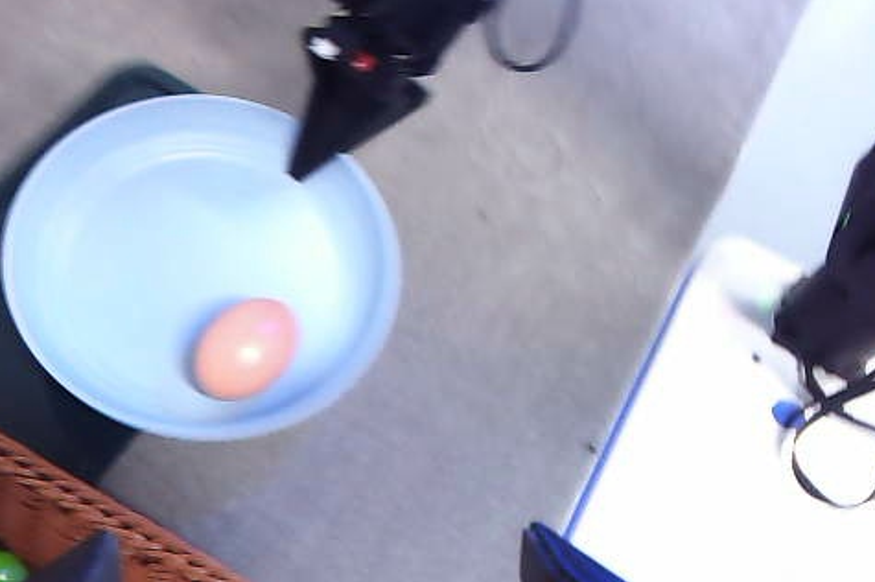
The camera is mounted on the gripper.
The scene depth at the small smooth salmon-pink egg located at (245, 347) is 16 inches.
The span of the plate located at (164, 214) from edge to edge is 8 inches.
Width-wise, the small smooth salmon-pink egg located at (245, 347) comes in at 2 inches.
The plate located at (164, 214) lies at roughly 18 inches from the camera.
